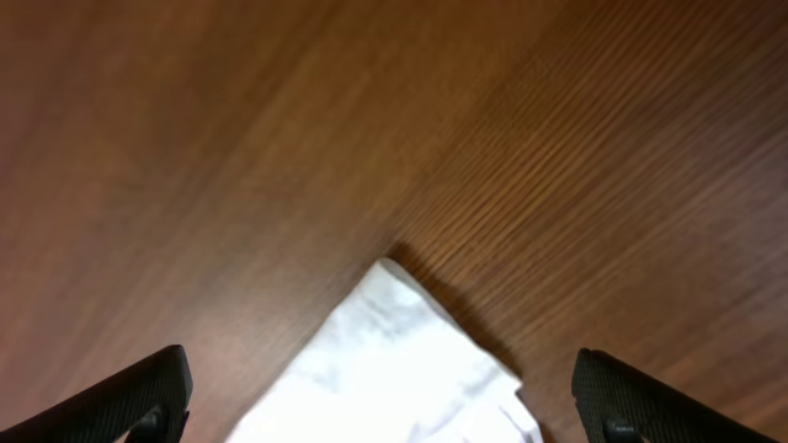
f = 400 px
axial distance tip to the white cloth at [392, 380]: 8.5 centimeters
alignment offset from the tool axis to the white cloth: Right by 0.1 centimeters; down by 9.4 centimeters
